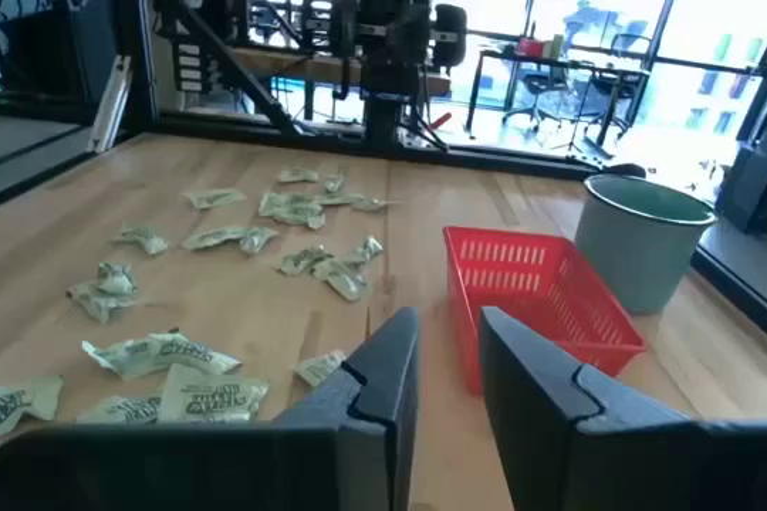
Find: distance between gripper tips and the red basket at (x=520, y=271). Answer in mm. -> 310 mm
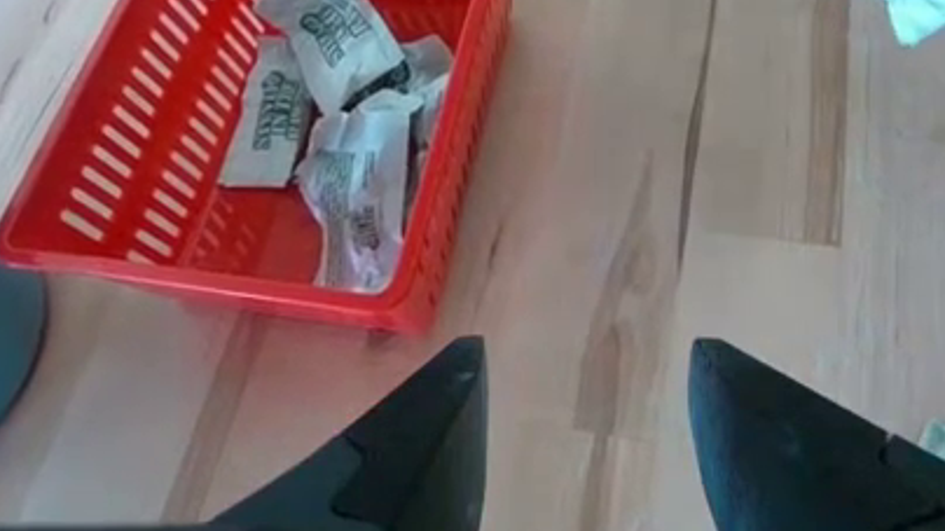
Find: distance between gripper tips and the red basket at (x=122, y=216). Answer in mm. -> 172 mm
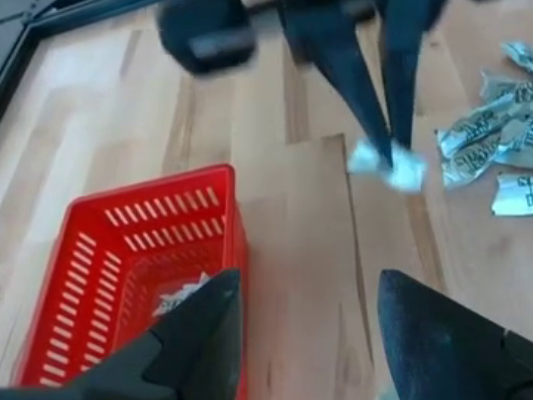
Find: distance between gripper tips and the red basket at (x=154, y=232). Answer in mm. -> 222 mm
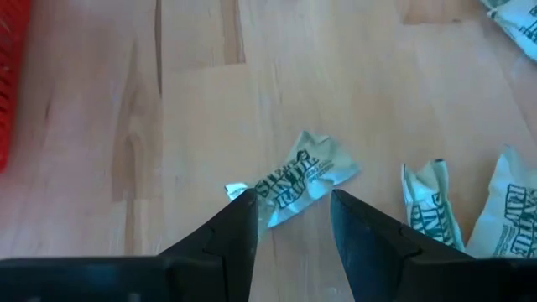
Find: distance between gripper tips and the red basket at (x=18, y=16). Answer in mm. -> 169 mm
